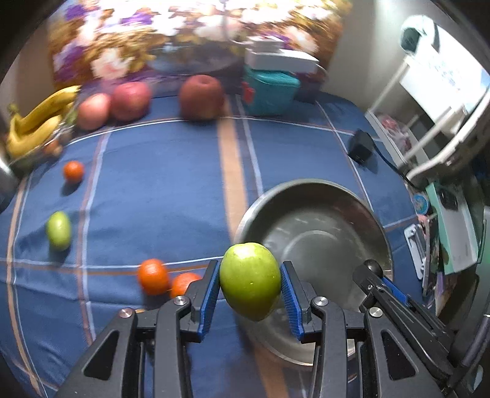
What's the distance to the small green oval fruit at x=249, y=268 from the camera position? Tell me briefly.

Around 10.1cm.

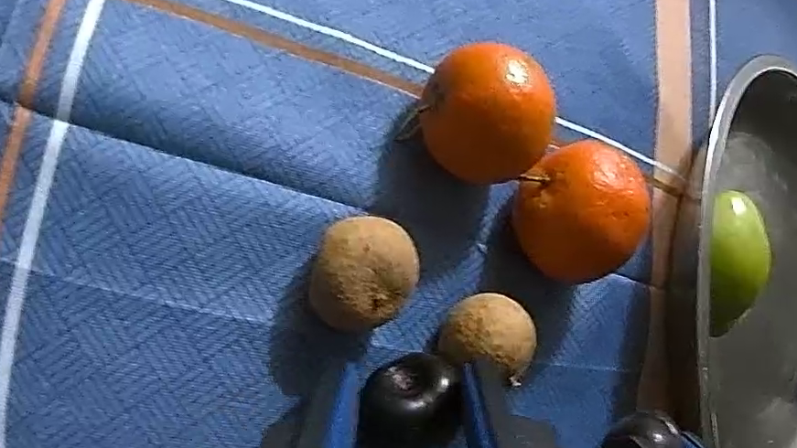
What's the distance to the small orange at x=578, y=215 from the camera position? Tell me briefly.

Around 13.7cm.

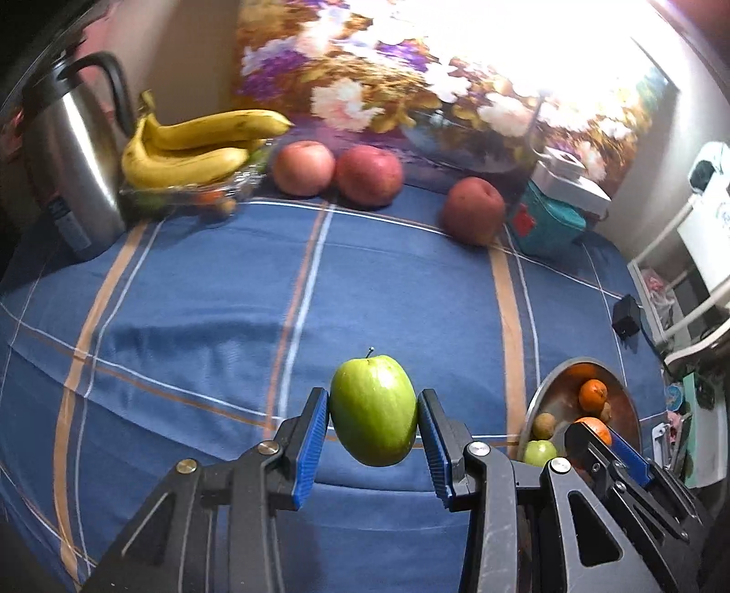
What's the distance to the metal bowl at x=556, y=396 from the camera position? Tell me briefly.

Around 23.8cm.

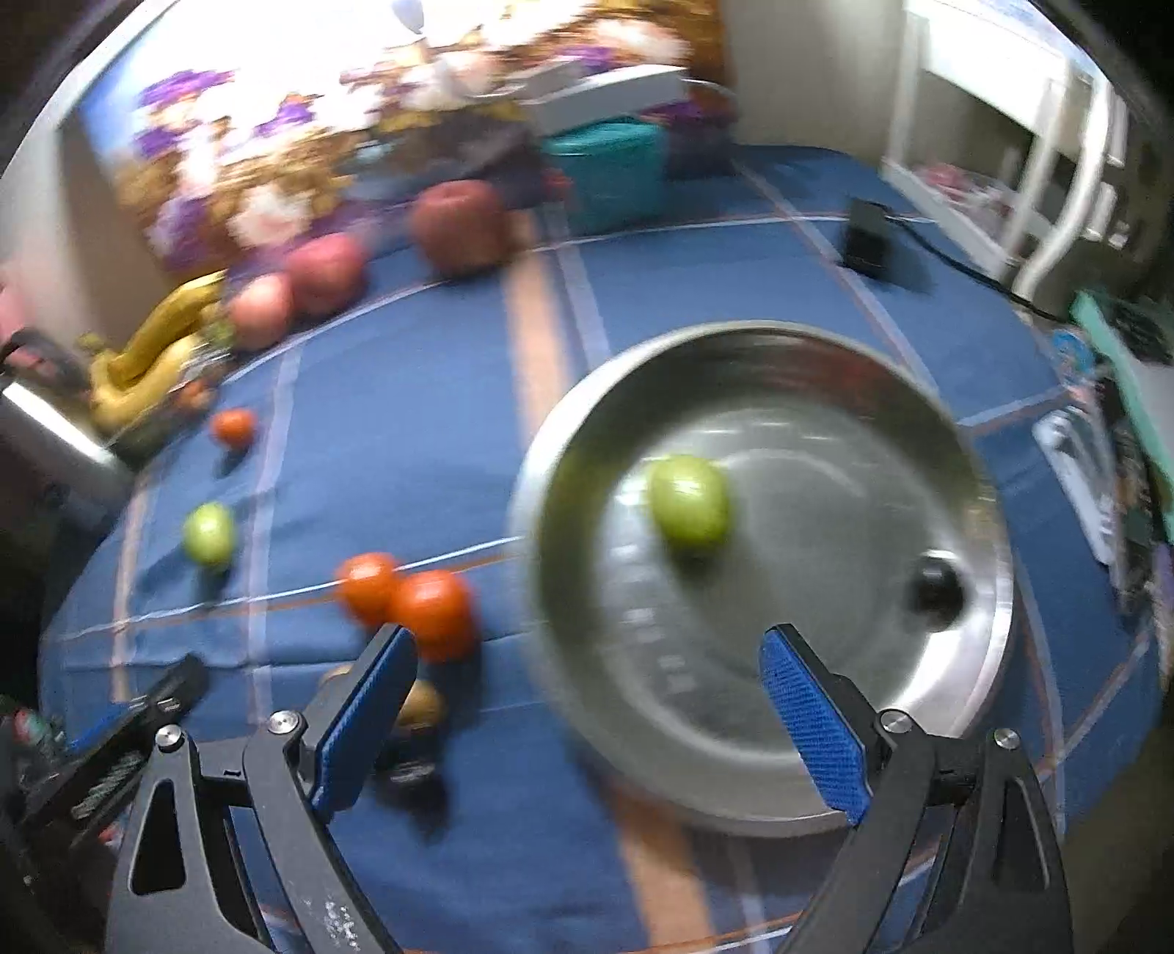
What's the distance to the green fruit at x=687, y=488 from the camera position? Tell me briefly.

Around 18.6cm.

